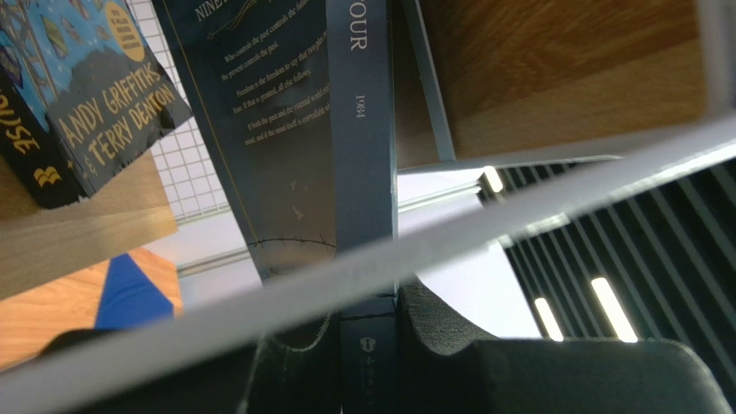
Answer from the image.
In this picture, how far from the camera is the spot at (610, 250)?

205 cm.

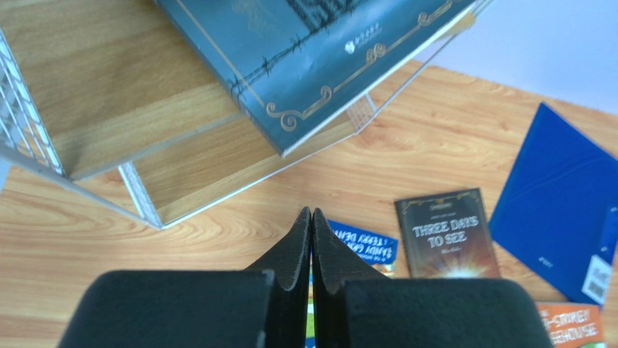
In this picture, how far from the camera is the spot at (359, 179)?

47 cm.

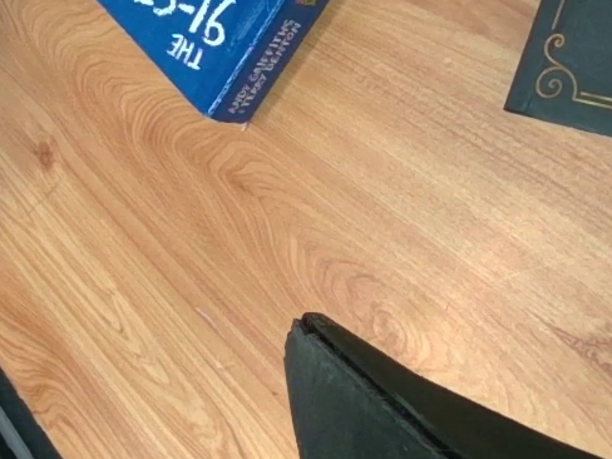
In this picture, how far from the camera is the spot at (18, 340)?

40 cm.

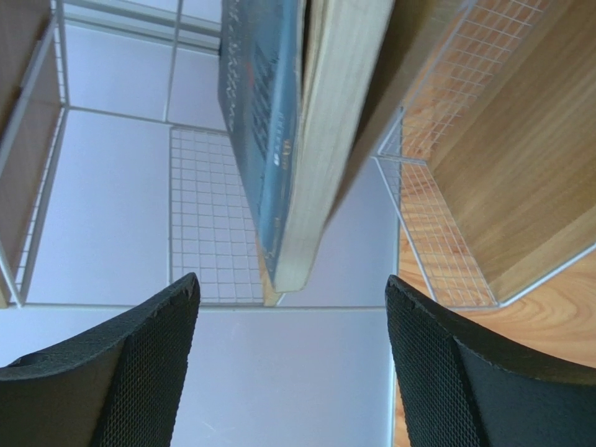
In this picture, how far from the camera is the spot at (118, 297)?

49 cm.

